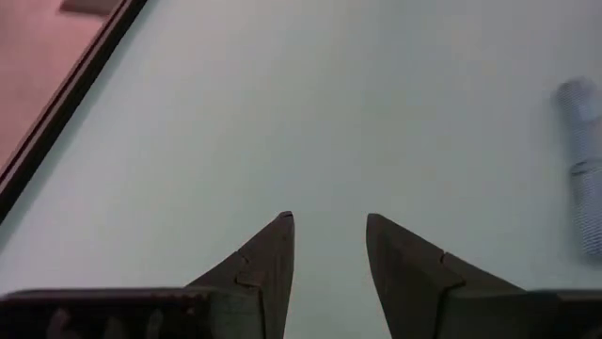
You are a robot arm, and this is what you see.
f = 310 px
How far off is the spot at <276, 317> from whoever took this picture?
Its depth is about 7 cm.

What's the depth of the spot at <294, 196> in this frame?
About 28 cm from the camera.

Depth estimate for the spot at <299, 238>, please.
Around 27 cm.

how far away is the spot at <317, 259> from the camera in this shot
Estimated at 26 cm.

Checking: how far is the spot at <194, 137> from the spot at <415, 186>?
23 cm

